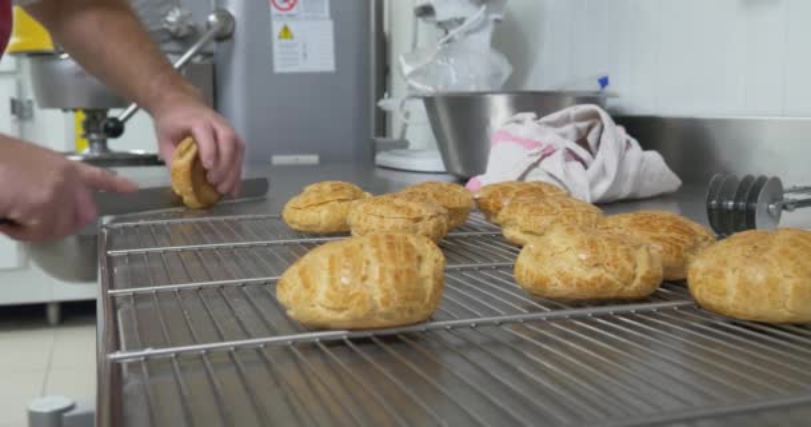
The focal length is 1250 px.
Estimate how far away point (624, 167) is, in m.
1.049
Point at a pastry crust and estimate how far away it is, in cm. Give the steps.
Pixel: (364, 283)
Edges: (276, 295), (443, 272)
Size in the image = sqrt((443 - 276)**2 + (295 - 272)**2) = 169 px
Actual size ~ 9.4 cm
Depth = focal length * actual size / size in the image = 1250 * 9.4 / 169 = 69.5 cm
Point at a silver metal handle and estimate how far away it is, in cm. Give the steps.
Pixel: (211, 34)
Edges: (115, 124), (232, 15)
Size in the image = sqrt((232 - 115)**2 + (124 - 15)**2) = 160 px
Actual size ~ 18.5 cm
Depth = focal length * actual size / size in the image = 1250 * 18.5 / 160 = 144.5 cm
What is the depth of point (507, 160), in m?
1.058
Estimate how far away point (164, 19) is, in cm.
138.4
